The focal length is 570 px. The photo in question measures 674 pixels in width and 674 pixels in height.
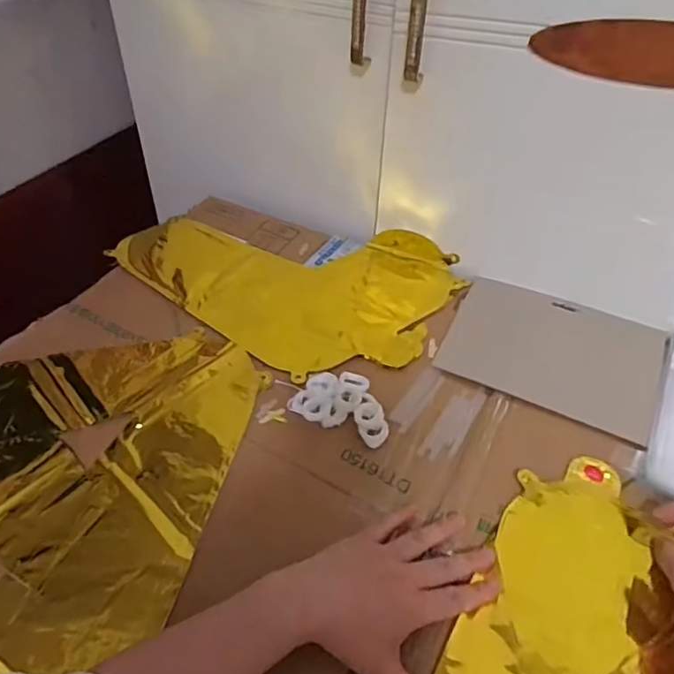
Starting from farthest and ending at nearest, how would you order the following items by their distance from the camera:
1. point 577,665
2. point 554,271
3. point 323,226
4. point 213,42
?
point 323,226 > point 213,42 > point 554,271 > point 577,665

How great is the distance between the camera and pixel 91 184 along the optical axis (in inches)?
38.57

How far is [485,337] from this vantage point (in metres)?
0.650

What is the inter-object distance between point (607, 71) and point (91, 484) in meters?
0.577

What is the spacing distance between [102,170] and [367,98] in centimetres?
59.0

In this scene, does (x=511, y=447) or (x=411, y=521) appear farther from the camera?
(x=511, y=447)

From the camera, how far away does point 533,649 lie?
0.432m

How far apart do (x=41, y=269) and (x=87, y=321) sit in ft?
1.344

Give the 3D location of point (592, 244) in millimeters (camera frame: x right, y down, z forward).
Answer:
(279, -107, 674)

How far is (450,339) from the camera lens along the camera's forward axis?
635 mm

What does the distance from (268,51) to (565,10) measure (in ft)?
1.282

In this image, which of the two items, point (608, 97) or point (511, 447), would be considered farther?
point (608, 97)

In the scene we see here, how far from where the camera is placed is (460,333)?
2.112 feet

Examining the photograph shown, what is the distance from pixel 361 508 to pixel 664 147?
0.472 metres

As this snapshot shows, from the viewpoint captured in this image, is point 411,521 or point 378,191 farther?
point 378,191

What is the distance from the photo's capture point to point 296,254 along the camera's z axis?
73.6cm

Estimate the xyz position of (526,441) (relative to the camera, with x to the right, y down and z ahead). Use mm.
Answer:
(167, 91, 550)

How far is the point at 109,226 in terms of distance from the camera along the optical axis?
1031 mm

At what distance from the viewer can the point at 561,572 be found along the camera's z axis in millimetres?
472

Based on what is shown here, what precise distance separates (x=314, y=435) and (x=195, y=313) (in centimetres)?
21.8

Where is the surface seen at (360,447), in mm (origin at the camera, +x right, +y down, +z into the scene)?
(18, 99, 536)

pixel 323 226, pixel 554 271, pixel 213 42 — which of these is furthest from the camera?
pixel 323 226

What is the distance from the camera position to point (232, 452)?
52.3cm
